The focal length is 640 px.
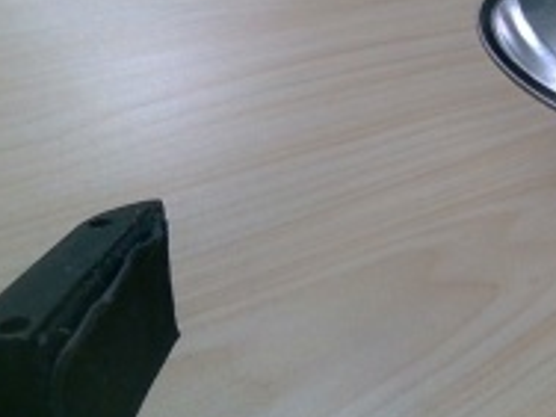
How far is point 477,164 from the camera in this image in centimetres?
24.7

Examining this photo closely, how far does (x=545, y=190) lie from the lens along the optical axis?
239 millimetres

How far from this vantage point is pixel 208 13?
30.4 centimetres

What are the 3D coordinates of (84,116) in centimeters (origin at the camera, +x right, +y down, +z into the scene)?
(-7.1, -3.4, 24.8)

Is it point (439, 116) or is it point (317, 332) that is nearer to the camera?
point (317, 332)

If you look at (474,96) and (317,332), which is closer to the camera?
(317,332)

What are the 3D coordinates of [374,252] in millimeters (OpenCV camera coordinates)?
(32, 15, 212)

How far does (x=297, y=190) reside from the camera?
0.23 metres

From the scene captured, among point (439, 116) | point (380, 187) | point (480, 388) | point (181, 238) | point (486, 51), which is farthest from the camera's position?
point (486, 51)

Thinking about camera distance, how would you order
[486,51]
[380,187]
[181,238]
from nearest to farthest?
[181,238]
[380,187]
[486,51]

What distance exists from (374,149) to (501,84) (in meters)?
0.08

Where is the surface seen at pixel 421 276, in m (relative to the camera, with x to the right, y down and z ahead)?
(0.047, 0.022, 0.207)

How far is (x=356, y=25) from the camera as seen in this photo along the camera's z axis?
308 mm

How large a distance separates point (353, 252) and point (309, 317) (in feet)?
0.10

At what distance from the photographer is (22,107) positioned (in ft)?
0.82

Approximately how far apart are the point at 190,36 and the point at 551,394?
20.7 centimetres

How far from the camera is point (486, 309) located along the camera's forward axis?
0.20 m

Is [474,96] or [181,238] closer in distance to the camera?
[181,238]

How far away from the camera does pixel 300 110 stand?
260 millimetres

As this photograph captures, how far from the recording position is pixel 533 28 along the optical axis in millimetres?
308

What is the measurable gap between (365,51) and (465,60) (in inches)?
1.93

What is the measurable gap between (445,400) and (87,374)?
12.8cm

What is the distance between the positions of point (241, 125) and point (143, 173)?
1.71 inches
